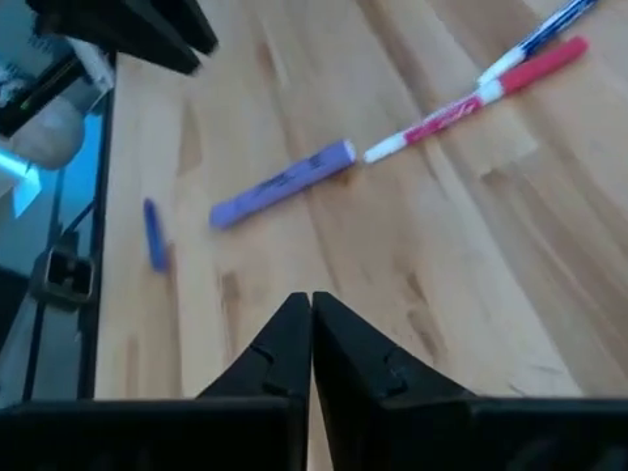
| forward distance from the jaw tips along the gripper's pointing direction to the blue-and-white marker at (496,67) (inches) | 7.2 |
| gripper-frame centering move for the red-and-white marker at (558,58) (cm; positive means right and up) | (+15.2, +6.6) |
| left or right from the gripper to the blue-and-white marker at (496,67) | right |
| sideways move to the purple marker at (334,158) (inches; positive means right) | +1.3 |
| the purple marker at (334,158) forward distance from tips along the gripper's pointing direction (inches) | 7.7 |
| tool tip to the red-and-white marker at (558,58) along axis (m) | 0.163 |
